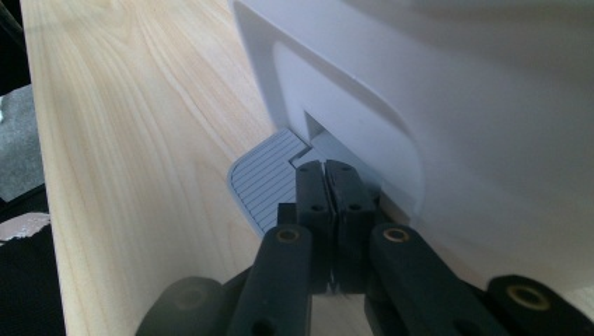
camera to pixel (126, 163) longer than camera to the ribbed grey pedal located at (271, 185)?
yes
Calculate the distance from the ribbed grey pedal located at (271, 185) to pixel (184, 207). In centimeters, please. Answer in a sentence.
That's roughly 4.8 centimetres.
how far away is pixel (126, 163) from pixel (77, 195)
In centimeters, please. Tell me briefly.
Around 2.7 centimetres, point to point.
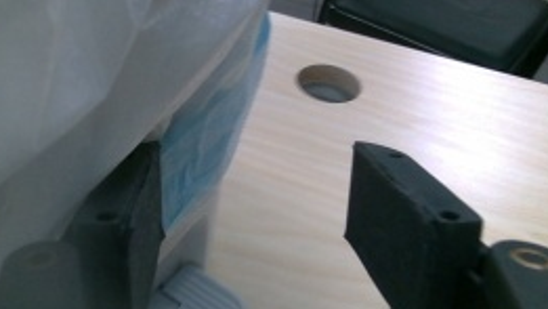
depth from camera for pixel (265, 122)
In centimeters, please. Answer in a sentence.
Its depth is about 31.4 centimetres.
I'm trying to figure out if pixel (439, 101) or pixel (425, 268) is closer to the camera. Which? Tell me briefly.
Pixel (425, 268).
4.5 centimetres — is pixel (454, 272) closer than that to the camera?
no
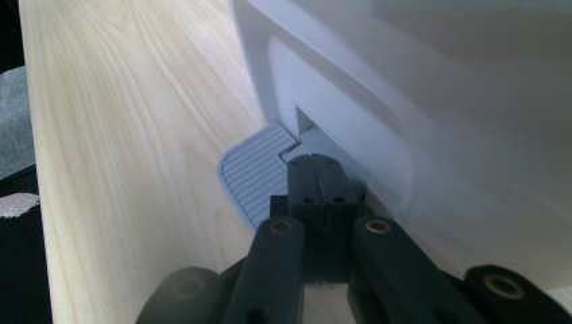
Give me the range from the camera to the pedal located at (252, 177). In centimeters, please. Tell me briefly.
Looks like 13.1 centimetres.
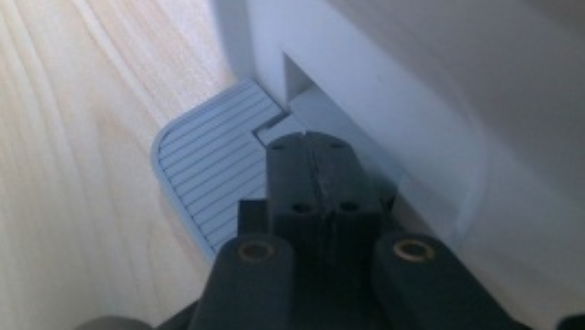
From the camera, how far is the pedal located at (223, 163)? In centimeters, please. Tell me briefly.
12.5 centimetres or so.
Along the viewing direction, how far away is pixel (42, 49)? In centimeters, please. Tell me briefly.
16.1 centimetres, roughly.
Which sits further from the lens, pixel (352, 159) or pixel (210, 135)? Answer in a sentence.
The more distant is pixel (210, 135).
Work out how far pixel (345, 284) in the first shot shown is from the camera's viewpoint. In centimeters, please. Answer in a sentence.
It's roughly 8.1 centimetres from the lens.
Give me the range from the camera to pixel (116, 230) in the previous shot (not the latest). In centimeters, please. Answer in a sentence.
Pixel (116, 230) in the previous shot (not the latest) sits about 12.9 centimetres away.
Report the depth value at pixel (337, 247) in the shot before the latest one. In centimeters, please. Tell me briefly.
7.9 centimetres, roughly.
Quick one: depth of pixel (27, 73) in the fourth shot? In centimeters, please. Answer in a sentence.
Its depth is about 15.5 centimetres.
